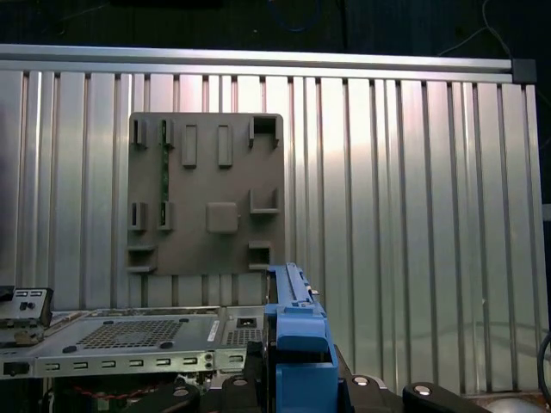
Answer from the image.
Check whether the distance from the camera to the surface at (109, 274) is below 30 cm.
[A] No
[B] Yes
[A] No

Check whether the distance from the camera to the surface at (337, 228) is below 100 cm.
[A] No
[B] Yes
[B] Yes

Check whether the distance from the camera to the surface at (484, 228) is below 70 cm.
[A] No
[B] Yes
[B] Yes

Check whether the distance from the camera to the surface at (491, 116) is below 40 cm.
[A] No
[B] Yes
[A] No

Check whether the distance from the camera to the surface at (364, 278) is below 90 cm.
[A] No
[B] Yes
[B] Yes

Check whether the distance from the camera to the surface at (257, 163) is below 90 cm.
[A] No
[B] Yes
[B] Yes

